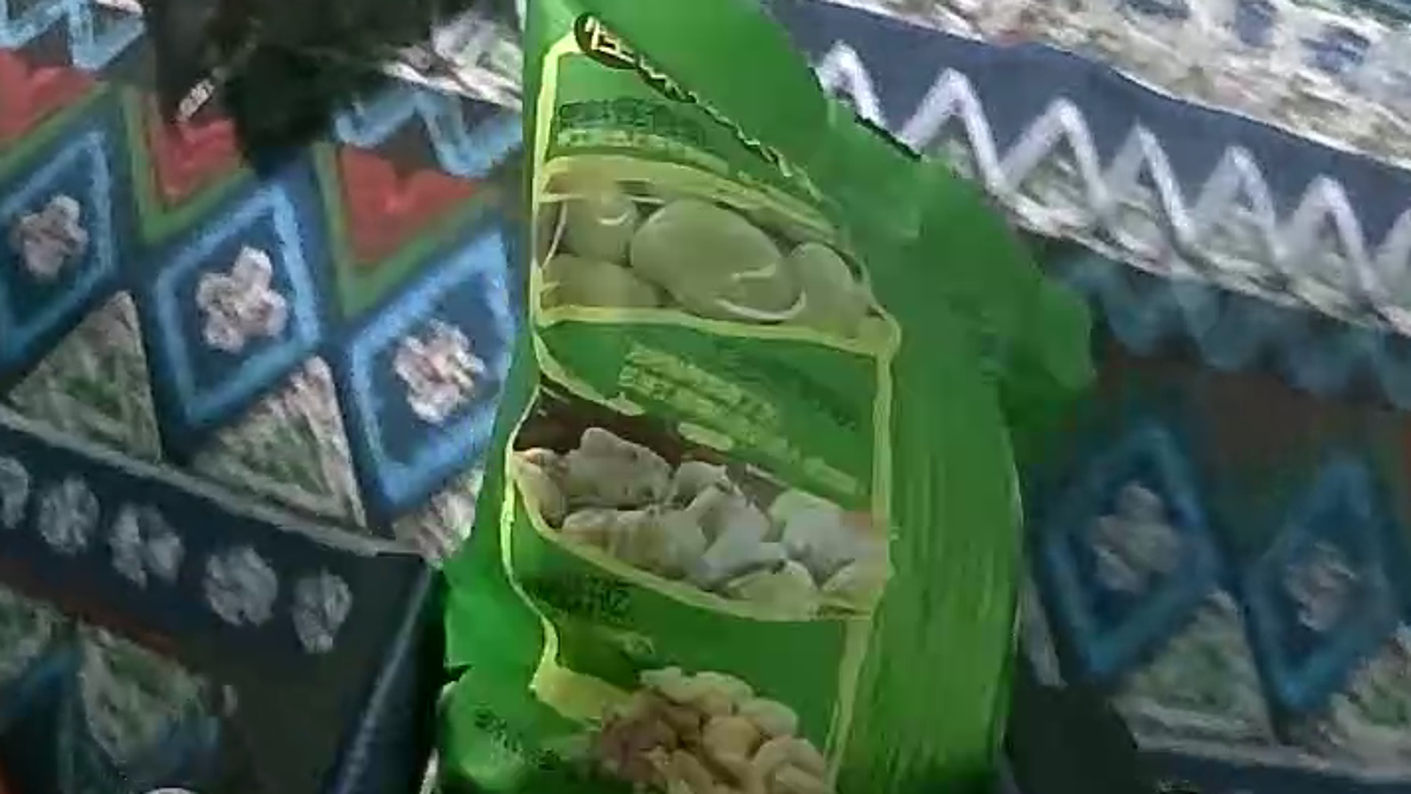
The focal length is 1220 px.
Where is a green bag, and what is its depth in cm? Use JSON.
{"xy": [733, 575], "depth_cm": 8.7}
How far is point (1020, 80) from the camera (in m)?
0.19
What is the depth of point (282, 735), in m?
0.09
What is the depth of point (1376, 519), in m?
0.17
